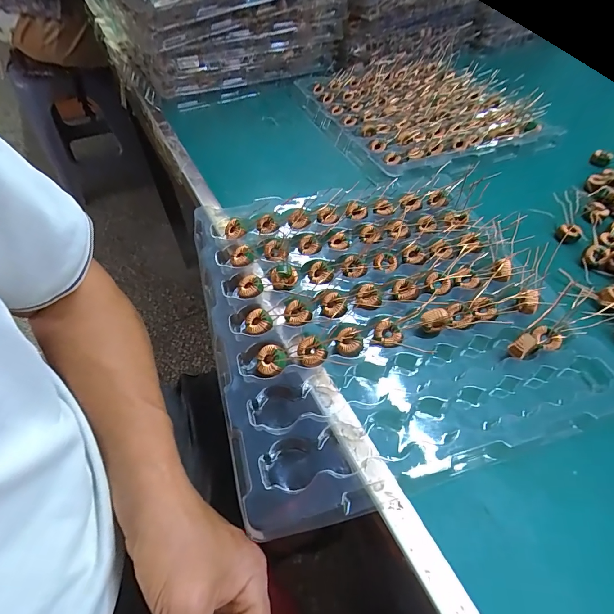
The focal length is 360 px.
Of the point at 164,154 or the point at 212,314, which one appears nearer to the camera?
the point at 212,314

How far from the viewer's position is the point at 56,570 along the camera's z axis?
8.89 inches

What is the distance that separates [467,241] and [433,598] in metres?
0.28

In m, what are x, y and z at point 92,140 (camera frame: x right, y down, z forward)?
(-0.891, -0.691, 1.473)

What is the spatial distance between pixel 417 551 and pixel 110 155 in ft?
5.68

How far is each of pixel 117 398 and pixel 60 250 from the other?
0.12 m

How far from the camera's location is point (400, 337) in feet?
0.92

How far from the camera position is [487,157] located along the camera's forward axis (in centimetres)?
45.7

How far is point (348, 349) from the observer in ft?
0.89

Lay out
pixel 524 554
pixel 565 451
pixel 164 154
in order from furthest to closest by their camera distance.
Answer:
pixel 164 154, pixel 565 451, pixel 524 554

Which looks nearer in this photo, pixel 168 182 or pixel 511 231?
pixel 511 231

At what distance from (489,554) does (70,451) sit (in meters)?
0.28

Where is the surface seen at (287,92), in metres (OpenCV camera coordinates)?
(-0.033, -0.359, 0.593)

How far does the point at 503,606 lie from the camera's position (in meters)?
0.20

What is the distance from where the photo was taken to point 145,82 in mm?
540

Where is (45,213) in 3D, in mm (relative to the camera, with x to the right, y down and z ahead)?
(-183, -66, 248)

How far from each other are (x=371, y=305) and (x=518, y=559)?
0.19 meters

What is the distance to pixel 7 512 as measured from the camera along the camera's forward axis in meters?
0.20

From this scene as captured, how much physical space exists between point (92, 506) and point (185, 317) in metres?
0.96

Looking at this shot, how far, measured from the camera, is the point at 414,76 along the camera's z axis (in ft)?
2.00

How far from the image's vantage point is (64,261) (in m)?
0.27

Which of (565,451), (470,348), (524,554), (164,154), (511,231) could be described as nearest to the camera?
(524,554)
